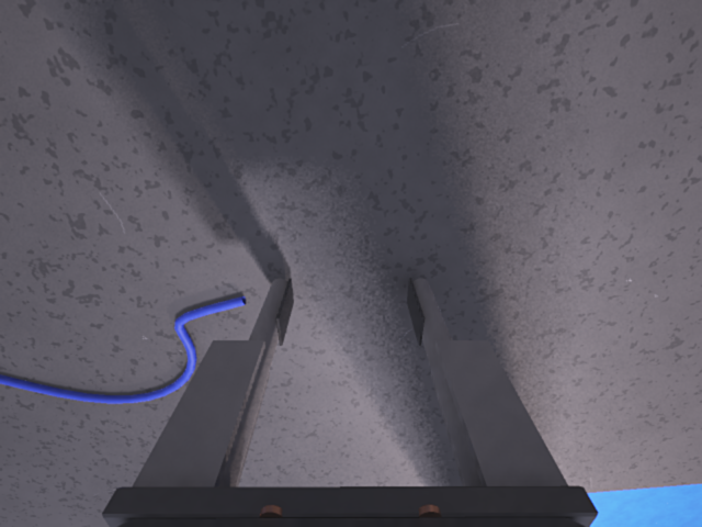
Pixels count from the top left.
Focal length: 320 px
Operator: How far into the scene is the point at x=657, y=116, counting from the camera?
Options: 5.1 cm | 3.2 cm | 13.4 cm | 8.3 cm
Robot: 13.4 cm
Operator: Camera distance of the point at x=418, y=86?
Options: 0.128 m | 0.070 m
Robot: 0.128 m
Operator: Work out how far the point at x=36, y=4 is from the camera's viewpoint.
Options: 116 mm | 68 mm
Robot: 116 mm
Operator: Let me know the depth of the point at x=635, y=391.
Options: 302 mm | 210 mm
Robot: 210 mm
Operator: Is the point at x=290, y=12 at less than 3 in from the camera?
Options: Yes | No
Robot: No
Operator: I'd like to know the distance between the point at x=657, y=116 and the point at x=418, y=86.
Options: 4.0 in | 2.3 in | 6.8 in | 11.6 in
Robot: 4.0 in
